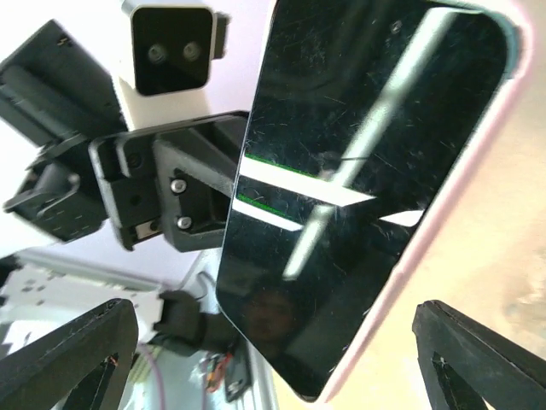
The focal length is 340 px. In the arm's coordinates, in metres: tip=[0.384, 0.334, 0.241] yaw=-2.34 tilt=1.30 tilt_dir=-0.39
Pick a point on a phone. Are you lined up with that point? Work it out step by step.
Phone: at (384, 96)
Spot straight below the gripper: (345, 336)
Error right in the image ≈ 0.054 m
Error up in the image ≈ 0.038 m
Image right, in the arm's axes = (cos(yaw), sin(yaw)) = (cos(-2.34), sin(-2.34)) = (-0.696, -0.718)
Image up, in the arm's axes = (-sin(yaw), cos(yaw)) = (0.718, -0.696)
Move = error right · image right + error up · image up = 0.054 · (-0.696, -0.718) + 0.038 · (0.718, -0.696) = (-0.010, -0.065) m
Target = tip + move = (0.384, 0.334) + (-0.010, -0.065) = (0.374, 0.269) m
Distance to move = √((-0.010)² + (-0.065)²) = 0.066 m
Lined up (within 0.02 m)? 0.066 ≥ 0.02, so no
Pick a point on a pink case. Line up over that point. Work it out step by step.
Pink case: at (461, 174)
Spot straight below the gripper: (345, 336)
Error right in the image ≈ 0.058 m
Error up in the image ≈ 0.018 m
Image right, in the arm's axes = (cos(yaw), sin(yaw)) = (cos(-2.34), sin(-2.34)) = (-0.696, -0.718)
Image up, in the arm's axes = (-sin(yaw), cos(yaw)) = (0.718, -0.696)
Move = error right · image right + error up · image up = 0.058 · (-0.696, -0.718) + 0.018 · (0.718, -0.696) = (-0.027, -0.054) m
Target = tip + move = (0.384, 0.334) + (-0.027, -0.054) = (0.357, 0.280) m
Distance to move = √((-0.027)² + (-0.054)²) = 0.060 m
Lined up before moving (within 0.02 m)? 0.060 ≥ 0.02, so no
